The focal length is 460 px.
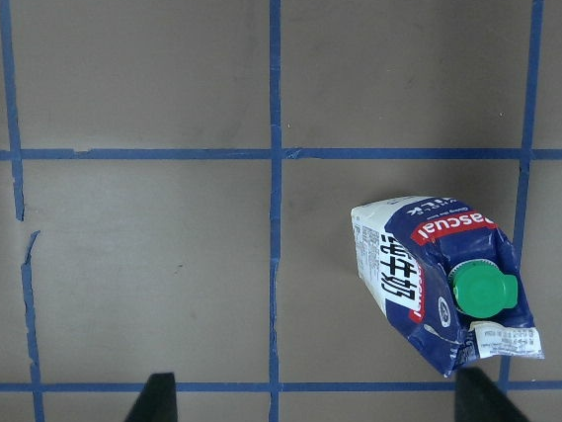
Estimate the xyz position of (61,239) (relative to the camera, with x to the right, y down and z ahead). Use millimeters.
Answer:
(-213, 28, 445)

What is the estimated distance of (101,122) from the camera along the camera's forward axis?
42.7 cm

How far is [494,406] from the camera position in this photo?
11.8 centimetres

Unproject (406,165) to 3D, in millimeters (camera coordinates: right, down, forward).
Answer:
(119, -43, 439)

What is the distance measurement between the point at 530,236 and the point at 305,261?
0.223 meters

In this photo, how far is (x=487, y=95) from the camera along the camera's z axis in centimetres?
42.9

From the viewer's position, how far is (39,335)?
1.513 feet

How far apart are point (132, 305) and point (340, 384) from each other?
22.7 centimetres

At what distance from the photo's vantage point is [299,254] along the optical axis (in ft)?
1.482

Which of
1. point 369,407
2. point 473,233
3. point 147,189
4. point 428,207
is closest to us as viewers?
point 473,233

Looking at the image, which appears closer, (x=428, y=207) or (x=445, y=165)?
(x=428, y=207)

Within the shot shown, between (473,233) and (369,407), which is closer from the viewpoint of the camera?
(473,233)

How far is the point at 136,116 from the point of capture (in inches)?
16.80

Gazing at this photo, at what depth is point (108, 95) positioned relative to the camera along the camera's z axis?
1.389 feet

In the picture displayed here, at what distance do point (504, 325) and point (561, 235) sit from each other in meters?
0.245

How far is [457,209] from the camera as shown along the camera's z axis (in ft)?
0.963

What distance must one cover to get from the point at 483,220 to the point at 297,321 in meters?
0.236

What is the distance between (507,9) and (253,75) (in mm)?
237

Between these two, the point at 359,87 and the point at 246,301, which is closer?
the point at 359,87

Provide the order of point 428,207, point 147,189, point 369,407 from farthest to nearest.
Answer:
point 369,407 > point 147,189 > point 428,207

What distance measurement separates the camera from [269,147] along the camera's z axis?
1.423ft

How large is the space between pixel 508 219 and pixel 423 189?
90 millimetres

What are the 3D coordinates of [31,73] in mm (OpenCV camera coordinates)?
(-229, -126, 419)
